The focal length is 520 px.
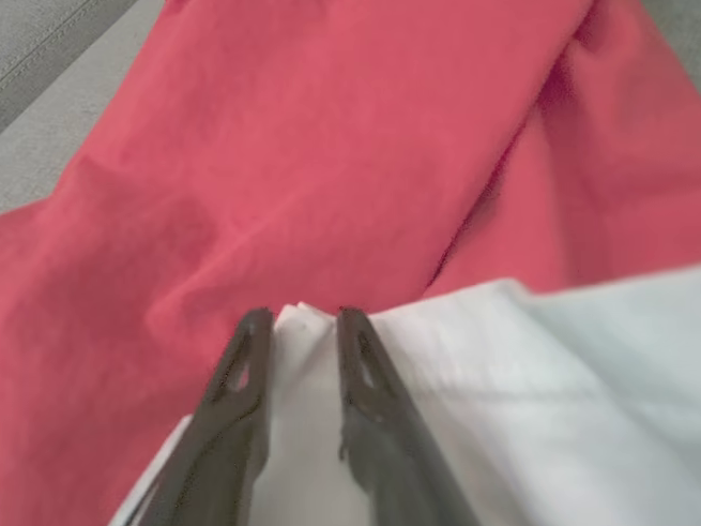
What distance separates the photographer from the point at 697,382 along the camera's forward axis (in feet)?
0.294

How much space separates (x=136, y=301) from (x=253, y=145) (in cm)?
5.1

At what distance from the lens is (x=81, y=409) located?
0.285ft

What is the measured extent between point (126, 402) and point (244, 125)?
0.077 meters

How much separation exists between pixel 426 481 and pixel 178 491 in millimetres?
33

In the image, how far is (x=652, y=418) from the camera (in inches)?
3.53

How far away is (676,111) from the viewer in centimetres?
11.7

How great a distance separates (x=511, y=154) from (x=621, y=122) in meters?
0.024

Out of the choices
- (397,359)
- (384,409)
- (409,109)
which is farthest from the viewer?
(409,109)

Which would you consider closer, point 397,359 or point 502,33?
point 397,359

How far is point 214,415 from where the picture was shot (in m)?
0.076

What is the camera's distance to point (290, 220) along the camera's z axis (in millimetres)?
109

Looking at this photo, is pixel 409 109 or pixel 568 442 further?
pixel 409 109

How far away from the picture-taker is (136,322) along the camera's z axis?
0.332ft

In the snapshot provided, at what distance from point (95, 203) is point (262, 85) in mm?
54

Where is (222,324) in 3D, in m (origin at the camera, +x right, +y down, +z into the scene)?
(-0.026, 0.012, 0.104)

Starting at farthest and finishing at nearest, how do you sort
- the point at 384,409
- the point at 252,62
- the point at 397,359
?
the point at 252,62 > the point at 397,359 > the point at 384,409

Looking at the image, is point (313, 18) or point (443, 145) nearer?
point (443, 145)

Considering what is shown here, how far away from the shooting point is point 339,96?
132 millimetres

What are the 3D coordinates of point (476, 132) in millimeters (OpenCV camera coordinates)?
(26, -27, 113)

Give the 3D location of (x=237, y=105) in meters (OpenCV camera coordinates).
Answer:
(-0.030, -0.042, 0.139)

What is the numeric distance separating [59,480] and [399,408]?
2.27 inches

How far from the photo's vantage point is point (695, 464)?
0.280ft
